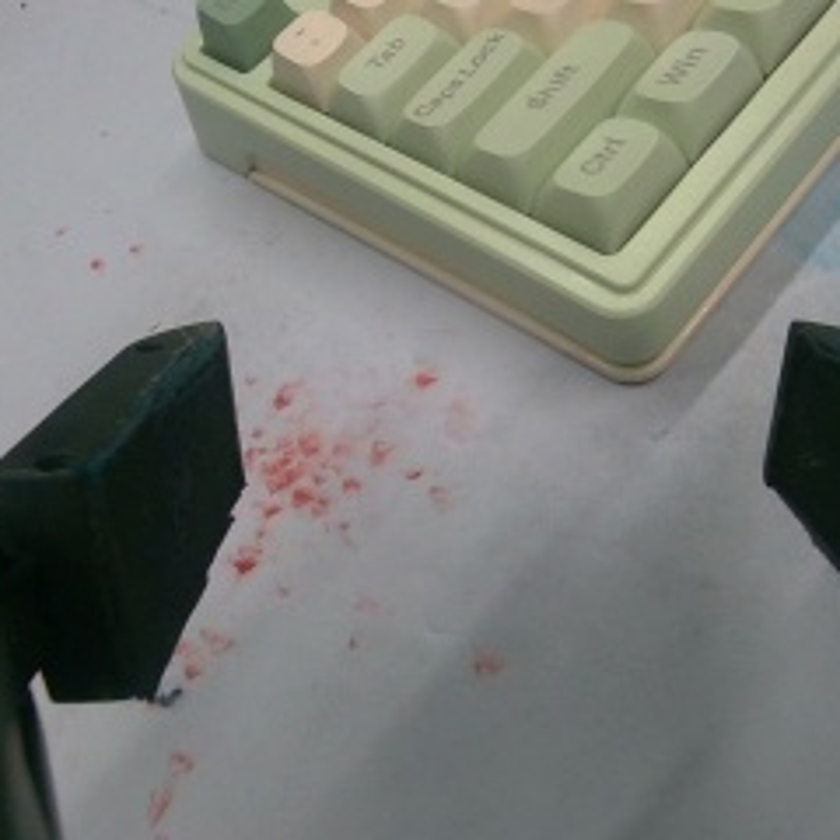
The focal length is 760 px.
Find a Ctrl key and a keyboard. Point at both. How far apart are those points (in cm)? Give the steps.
Ctrl key: pixel (617, 176), depth ≈ 12.5 cm
Keyboard: pixel (572, 148), depth ≈ 13.6 cm
Difference across the image ≈ 1.0 cm
Depth difference = 13.6 - 12.5 = 1.1 cm
Straight-line distance = sqrt(difference across the image^2 + depth difference^2) = sqrt(1.0^2 + 1.1^2) = 1.5 cm
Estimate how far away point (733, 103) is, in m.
0.133
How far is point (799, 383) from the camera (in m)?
0.097
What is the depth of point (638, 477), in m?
0.131
